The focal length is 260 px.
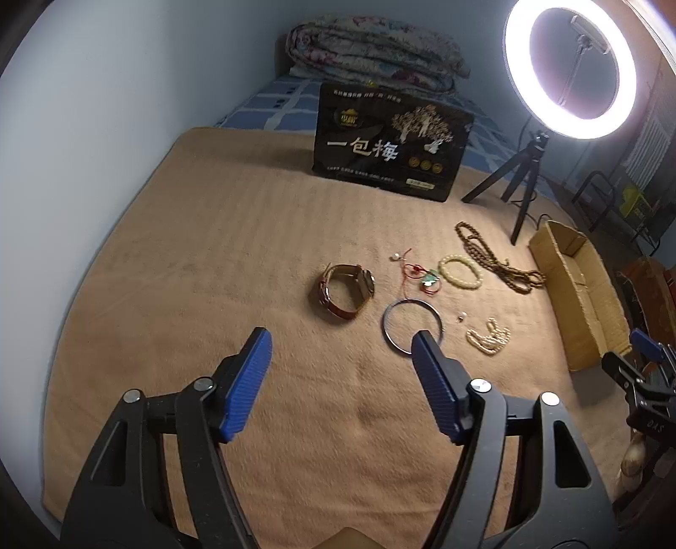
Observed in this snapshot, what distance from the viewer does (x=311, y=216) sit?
34.8 centimetres

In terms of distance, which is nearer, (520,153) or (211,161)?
(520,153)

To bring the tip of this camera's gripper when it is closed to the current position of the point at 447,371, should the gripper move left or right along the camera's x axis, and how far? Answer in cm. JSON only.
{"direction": "right", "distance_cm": 3.8}

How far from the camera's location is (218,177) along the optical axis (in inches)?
14.69

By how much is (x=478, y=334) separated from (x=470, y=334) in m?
0.012

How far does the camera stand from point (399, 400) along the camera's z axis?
0.220 metres

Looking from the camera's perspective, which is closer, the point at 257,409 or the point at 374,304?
the point at 257,409

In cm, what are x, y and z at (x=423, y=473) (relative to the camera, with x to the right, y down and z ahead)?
(8.0, 19.3, 17.6)

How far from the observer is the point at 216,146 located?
42.0 cm

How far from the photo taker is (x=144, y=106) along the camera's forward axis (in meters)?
0.280

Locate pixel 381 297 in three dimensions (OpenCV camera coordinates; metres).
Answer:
(0.048, 0.034, 0.289)

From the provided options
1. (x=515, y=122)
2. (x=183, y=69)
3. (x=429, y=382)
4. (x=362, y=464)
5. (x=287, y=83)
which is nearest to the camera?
(x=429, y=382)

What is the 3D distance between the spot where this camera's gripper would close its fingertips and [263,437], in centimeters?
14.3

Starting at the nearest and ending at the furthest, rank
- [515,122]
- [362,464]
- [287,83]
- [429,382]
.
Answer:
1. [429,382]
2. [362,464]
3. [287,83]
4. [515,122]

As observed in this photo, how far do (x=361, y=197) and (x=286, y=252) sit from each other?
15.6 cm

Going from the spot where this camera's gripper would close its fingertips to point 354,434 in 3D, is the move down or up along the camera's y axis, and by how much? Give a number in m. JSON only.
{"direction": "down", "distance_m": 0.116}

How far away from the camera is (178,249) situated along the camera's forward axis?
283 millimetres

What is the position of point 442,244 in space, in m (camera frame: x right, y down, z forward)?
(0.149, -0.032, 0.354)

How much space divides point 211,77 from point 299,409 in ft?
2.213

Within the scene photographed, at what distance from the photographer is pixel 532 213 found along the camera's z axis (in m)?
0.465

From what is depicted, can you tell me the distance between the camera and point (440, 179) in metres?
0.387

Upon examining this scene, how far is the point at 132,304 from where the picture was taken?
0.230m

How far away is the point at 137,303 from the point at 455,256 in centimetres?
41.0

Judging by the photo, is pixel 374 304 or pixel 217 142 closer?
pixel 374 304

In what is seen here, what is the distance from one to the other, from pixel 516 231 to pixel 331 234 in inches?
13.04

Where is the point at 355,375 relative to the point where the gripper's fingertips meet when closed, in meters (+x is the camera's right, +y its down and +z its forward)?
(0.016, 0.069, 0.103)

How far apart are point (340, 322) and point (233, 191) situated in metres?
0.252
